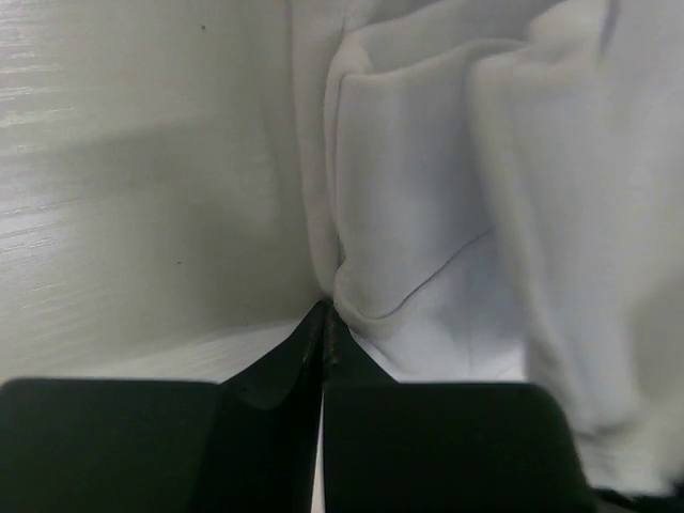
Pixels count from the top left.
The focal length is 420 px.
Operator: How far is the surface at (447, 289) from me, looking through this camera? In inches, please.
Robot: The camera is 5.5 inches from the surface at (447, 289).
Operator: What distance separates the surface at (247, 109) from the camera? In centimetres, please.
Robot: 9.7 centimetres or so.
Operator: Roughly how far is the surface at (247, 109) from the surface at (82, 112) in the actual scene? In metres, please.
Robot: roughly 0.034 metres
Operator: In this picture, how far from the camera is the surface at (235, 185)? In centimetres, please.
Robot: Its depth is about 10.7 centimetres.
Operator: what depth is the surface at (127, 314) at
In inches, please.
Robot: Estimated at 4.6 inches.
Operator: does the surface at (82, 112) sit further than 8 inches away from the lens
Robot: nope
